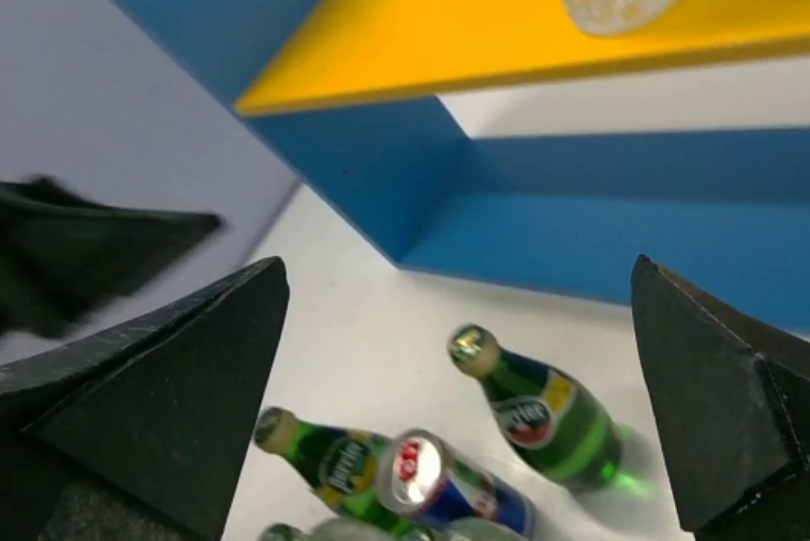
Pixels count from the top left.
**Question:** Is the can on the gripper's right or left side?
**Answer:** Left, I think.

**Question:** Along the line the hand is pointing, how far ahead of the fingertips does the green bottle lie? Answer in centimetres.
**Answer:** 5.9 cm.

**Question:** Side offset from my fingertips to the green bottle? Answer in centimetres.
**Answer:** I'd say 5.0 cm to the right.

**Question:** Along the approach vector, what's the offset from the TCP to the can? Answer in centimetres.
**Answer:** About 2.0 cm, forward only.

